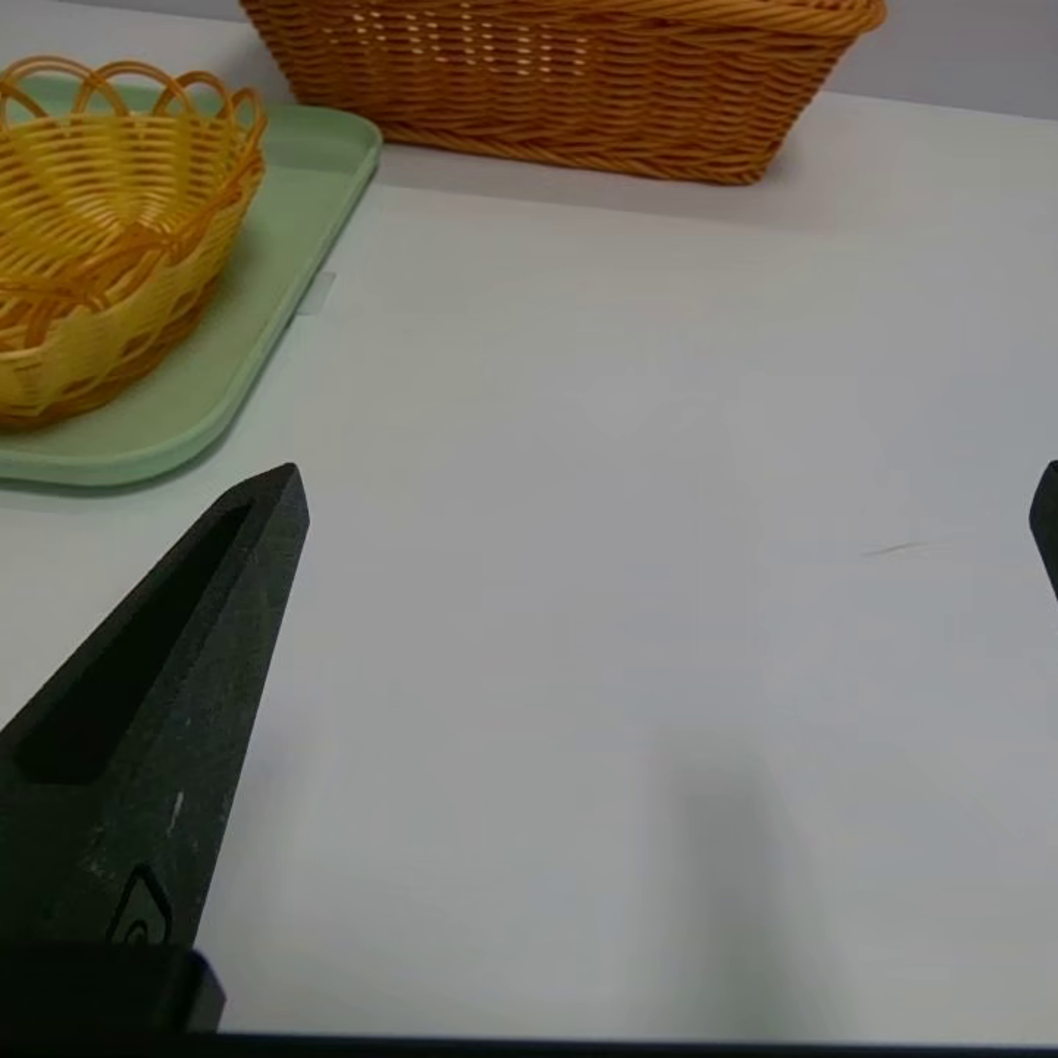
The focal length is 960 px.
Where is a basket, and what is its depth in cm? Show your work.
Location: (631, 85)
Edge pixels: (294, 91), (814, 91)
Apparent span = 814 − 294 = 520 px
Physical span ≈ 23.5 cm
Depth = focal length × physical span ÷ apparent span = 960 × 23.5 ÷ 520 = 43.4 cm
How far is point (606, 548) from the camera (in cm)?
26.4
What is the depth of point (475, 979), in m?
0.18
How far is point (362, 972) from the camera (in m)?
0.18
